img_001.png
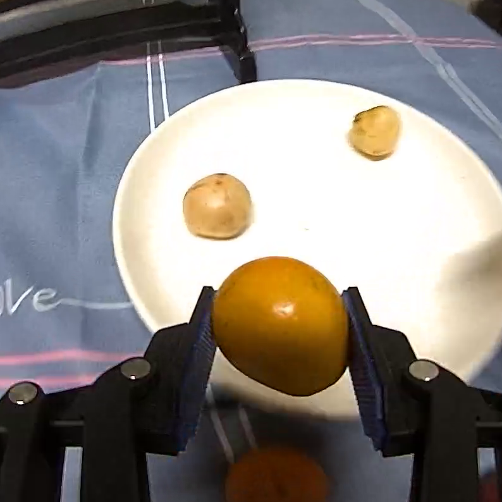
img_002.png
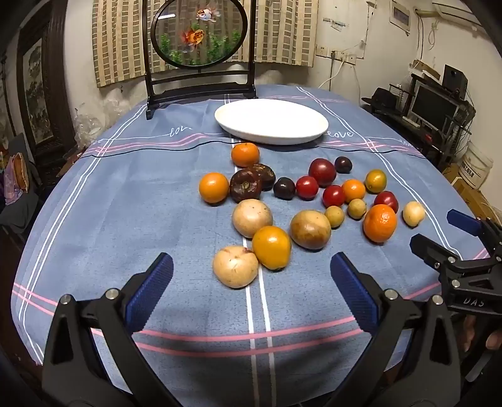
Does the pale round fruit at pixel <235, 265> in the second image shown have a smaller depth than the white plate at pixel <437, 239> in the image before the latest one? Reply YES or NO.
YES
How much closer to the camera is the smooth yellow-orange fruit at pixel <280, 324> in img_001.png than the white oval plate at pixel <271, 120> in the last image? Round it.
14 inches
